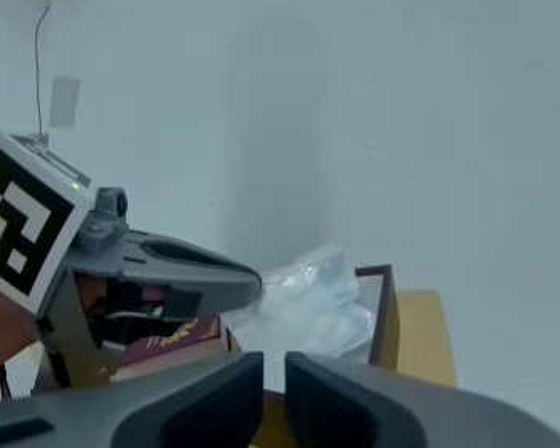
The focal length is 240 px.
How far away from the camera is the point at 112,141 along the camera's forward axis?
2.076 feet

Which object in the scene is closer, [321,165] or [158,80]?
[321,165]

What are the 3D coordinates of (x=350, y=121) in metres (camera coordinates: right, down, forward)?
(0.108, -0.156, 0.349)

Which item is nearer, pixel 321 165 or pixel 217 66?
pixel 321 165

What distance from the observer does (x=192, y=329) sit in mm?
363

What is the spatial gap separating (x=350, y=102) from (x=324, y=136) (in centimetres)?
6.5

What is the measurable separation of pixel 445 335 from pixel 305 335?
0.662 feet

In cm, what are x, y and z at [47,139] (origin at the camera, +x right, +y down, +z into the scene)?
(-85.8, -32.7, 64.7)

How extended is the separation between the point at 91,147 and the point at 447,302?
3.564ft

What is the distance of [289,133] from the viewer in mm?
396

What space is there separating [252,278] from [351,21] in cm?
40.3

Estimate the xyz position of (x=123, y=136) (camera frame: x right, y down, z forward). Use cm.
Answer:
(-45.0, -26.1, 60.2)

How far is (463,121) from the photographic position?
27.9 cm

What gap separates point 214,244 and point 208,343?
0.240 metres

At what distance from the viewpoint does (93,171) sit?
28.58 inches

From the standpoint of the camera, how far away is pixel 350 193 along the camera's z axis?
0.374 m

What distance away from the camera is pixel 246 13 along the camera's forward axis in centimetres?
37.5

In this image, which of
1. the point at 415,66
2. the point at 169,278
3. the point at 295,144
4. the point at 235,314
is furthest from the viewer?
the point at 295,144

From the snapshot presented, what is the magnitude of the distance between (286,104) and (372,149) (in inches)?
6.35

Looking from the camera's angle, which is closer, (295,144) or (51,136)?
(295,144)

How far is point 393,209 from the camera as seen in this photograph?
0.349 m

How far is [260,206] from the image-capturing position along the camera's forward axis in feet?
1.475

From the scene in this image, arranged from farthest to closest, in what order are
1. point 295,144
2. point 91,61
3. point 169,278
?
point 91,61, point 295,144, point 169,278
